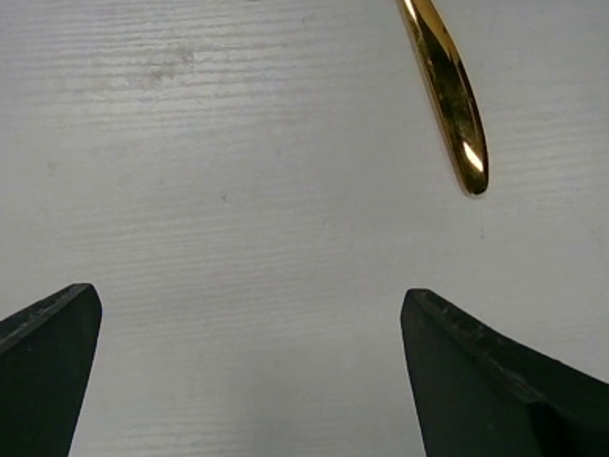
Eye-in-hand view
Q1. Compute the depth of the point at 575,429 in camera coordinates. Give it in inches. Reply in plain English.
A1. The estimated depth of the point at 575,429 from the camera is 2.7in.

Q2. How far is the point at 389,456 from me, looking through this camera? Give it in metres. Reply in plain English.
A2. Along the camera's viewing axis, the point at 389,456 is 0.267m out.

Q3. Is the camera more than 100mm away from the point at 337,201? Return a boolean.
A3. true

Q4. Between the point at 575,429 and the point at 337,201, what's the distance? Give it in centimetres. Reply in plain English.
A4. The 3D distance between the point at 575,429 and the point at 337,201 comes to 19.9cm.

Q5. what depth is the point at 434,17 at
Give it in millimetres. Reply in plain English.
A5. The distance from the camera to the point at 434,17 is 261mm.

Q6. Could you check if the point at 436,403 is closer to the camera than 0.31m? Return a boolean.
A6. true

